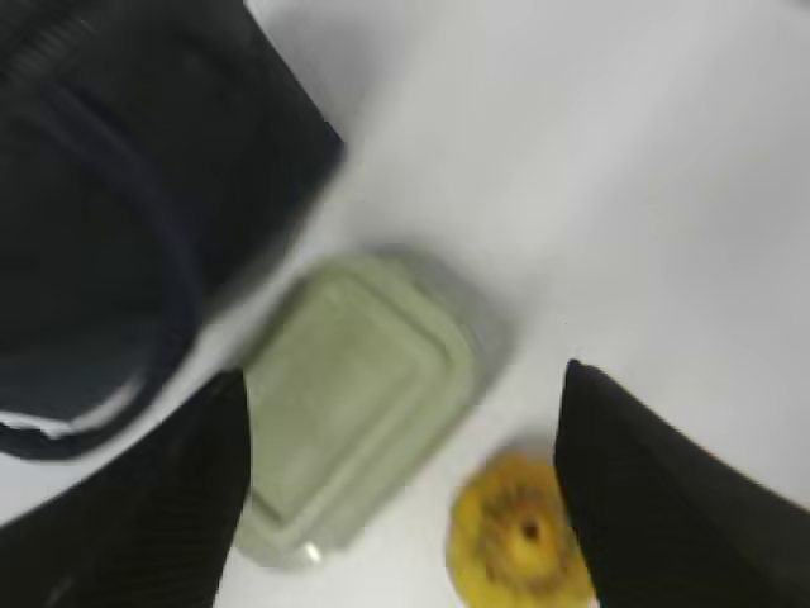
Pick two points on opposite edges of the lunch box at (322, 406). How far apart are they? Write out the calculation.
Actual size ≈ 10.6 cm
Edges: (257, 349), (407, 482)
Apparent size = √((407 - 257)² + (482 - 349)²) = 200 px
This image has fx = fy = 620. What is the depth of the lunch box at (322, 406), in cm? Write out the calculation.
Depth = focal length · actual size / apparent size = 620 · 10.6 / 200 = 32.9 cm
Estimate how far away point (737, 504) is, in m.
0.075
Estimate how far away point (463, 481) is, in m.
0.333
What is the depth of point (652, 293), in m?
0.340
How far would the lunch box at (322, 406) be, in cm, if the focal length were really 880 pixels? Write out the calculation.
Depth = focal length · actual size / apparent size = 880 · 10.6 / 200 = 46.6 cm
